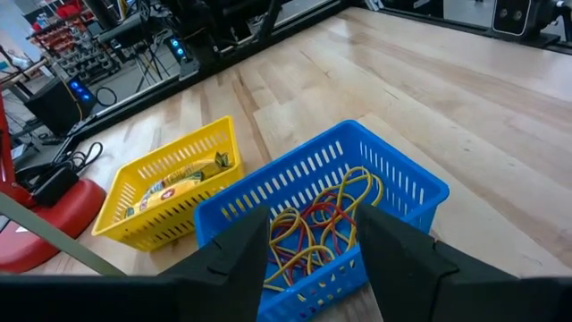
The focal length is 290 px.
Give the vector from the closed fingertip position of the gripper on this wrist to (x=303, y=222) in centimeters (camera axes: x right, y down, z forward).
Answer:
(0.2, 3.0, 13.3)

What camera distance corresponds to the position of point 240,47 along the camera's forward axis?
0.681m

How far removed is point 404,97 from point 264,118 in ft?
0.635

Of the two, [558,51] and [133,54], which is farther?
[133,54]

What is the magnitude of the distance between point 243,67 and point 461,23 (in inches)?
16.42

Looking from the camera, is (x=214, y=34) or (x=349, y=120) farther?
(x=214, y=34)

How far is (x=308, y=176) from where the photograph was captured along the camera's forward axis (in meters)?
0.256

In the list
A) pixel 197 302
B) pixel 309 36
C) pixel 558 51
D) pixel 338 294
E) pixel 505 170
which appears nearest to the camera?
pixel 197 302

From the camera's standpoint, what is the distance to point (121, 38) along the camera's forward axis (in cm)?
98.7

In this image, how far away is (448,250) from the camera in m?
0.069

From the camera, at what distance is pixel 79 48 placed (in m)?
4.870

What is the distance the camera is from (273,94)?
0.480 m

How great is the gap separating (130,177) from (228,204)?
6.83 inches

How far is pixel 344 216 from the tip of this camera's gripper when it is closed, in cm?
13.5

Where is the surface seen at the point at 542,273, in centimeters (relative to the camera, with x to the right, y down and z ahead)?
(14.8, 6.3, 16.6)

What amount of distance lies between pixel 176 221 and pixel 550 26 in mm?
461

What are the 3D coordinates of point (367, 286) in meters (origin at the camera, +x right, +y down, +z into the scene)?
(0.054, 0.084, 0.196)

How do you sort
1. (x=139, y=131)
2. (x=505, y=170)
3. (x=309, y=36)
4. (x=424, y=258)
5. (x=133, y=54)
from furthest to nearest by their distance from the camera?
(x=133, y=54), (x=309, y=36), (x=139, y=131), (x=505, y=170), (x=424, y=258)

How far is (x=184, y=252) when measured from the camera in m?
0.288

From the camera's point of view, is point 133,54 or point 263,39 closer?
point 263,39

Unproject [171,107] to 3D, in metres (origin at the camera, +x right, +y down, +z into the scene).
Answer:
(-0.255, -0.122, 0.625)

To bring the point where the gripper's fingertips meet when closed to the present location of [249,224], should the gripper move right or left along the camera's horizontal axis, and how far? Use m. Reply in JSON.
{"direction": "left", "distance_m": 0.021}

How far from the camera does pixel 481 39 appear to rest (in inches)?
14.76

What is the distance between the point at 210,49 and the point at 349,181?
53.6cm

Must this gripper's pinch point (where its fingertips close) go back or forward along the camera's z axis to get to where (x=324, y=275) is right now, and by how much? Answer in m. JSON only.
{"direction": "forward", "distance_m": 0.052}

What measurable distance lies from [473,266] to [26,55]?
6.215m

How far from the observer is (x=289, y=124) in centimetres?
39.2
